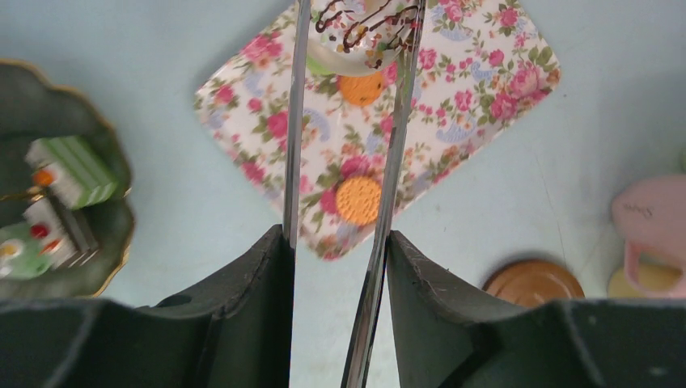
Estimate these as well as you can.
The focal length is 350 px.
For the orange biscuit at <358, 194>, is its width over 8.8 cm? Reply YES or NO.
NO.
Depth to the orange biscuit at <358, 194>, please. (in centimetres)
Looks like 34.2 cm.
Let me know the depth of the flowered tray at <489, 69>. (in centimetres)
33.4 cm.
